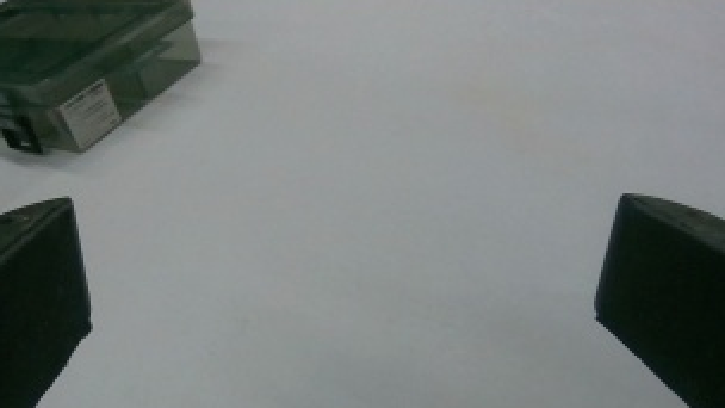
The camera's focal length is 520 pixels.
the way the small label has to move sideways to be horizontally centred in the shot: right.
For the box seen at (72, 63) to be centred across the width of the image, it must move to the right.
